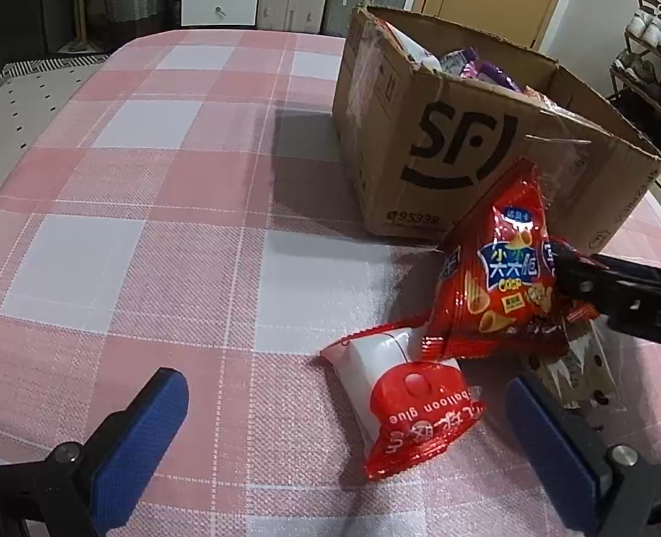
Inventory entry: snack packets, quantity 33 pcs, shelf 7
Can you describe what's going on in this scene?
Several small packets, some of them bright red, lie on a checked cloth beside an open cardboard carton with more packets inside. Black gripper fingers with blue pads reach in from the lower corners. Shoes on a rack and some furniture show in the background.
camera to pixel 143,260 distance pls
About 7.6 inches
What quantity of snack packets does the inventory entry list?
33 pcs
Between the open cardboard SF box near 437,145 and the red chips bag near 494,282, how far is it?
About 2.8 inches
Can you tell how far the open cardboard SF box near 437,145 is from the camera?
About 6.8 inches
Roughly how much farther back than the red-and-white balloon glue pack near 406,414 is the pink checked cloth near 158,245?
About 2.5 inches
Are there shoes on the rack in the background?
Yes, there are shoes on the rack at the upper right.
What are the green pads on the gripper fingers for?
The pads on the fingers are blue, not green, and they look like gripping surfaces.
